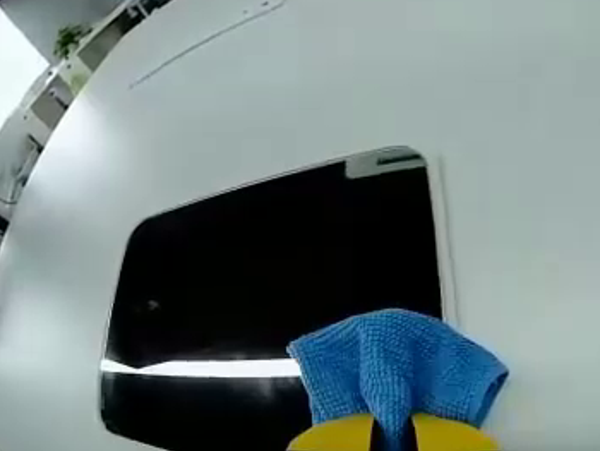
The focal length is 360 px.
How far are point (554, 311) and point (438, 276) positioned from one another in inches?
2.12

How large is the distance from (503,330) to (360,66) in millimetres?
215

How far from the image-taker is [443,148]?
0.600ft

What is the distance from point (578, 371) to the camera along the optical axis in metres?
0.10

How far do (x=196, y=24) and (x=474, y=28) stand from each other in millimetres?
487

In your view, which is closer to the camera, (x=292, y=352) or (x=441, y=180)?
(x=292, y=352)

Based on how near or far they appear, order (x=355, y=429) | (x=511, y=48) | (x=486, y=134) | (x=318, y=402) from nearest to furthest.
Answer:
1. (x=355, y=429)
2. (x=318, y=402)
3. (x=486, y=134)
4. (x=511, y=48)

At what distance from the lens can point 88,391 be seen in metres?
0.22

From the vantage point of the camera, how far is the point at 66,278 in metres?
0.32

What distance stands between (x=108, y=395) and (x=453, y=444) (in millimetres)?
226

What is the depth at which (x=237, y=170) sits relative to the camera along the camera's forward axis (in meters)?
0.25

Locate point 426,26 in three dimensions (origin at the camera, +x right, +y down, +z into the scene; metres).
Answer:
(0.095, -0.169, 0.255)

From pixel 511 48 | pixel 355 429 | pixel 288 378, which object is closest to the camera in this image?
pixel 355 429

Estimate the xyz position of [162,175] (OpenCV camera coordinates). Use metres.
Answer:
(-0.123, -0.045, 0.302)

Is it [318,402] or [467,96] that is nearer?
[318,402]

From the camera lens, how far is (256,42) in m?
0.37

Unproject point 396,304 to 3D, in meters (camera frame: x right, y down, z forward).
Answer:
(0.041, 0.034, 0.148)

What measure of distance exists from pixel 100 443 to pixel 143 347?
0.09 m

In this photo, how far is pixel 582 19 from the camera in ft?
0.63

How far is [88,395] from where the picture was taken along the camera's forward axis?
0.729 ft

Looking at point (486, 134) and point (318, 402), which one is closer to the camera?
point (318, 402)

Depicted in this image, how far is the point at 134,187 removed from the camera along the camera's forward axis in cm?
32.0

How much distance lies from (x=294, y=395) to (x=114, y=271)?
7.85 inches
